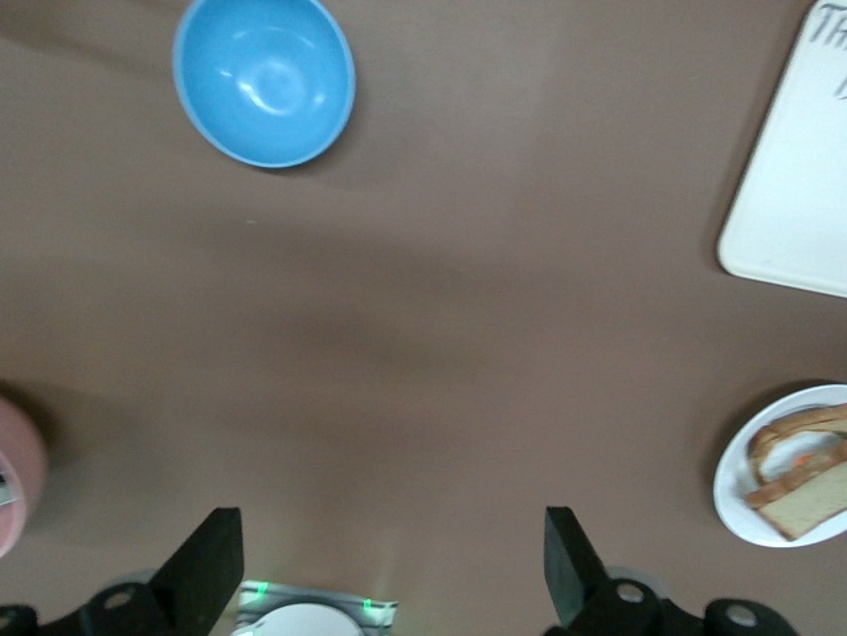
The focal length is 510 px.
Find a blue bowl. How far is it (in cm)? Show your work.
Position in the image: (262, 66)
Opposite edges: (176, 84), (354, 84)
Apparent size = 354 - 176 = 178 px
Physical size ≈ 13.7 cm
Distance from the camera = focal length × physical size / apparent size = 510 × 13.7 / 178 = 39.3 cm
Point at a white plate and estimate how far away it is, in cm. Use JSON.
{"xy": [733, 477], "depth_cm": 59.2}
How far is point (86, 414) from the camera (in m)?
0.536
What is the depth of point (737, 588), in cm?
68.5
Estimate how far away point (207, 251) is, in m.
0.486
